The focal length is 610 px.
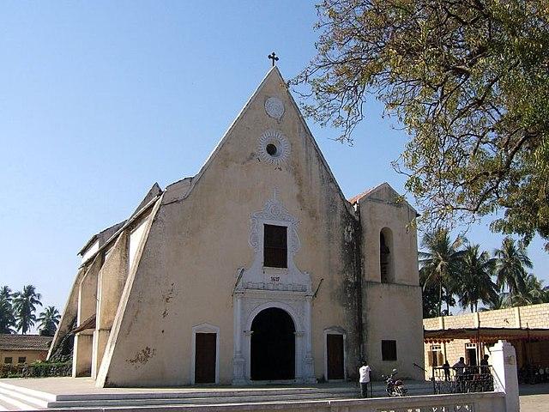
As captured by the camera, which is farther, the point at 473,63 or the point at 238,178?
the point at 238,178

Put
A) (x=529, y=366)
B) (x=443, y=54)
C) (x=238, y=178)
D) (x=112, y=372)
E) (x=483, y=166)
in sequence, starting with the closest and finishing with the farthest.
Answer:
1. (x=443, y=54)
2. (x=483, y=166)
3. (x=112, y=372)
4. (x=238, y=178)
5. (x=529, y=366)

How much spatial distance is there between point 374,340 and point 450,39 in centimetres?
1386

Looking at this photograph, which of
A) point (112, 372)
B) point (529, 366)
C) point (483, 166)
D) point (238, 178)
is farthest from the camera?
point (529, 366)

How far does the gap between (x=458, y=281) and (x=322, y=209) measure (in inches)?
1036

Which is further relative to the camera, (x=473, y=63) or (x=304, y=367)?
(x=304, y=367)

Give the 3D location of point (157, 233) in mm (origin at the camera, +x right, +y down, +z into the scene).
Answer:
(-3764, 896, 19750)

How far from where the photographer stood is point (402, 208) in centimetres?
2483

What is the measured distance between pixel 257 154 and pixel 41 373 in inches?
517

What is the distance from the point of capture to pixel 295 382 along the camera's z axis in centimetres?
2095

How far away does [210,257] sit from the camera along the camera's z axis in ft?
67.2

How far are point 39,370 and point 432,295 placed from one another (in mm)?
32922

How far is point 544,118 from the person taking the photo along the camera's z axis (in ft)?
32.9

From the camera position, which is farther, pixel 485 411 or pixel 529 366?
pixel 529 366

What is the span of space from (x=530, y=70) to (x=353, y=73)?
11.7ft

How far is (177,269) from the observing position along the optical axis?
19.8m

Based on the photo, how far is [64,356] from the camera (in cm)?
2769

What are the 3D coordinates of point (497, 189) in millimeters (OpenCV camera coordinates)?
(4809, -361, 13273)

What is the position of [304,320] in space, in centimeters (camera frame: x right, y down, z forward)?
(107, 402, 2156)

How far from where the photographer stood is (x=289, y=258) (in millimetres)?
21922

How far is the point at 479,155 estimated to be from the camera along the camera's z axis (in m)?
12.8

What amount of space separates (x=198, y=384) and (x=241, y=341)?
1.98 metres

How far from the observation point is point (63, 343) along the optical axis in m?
28.5
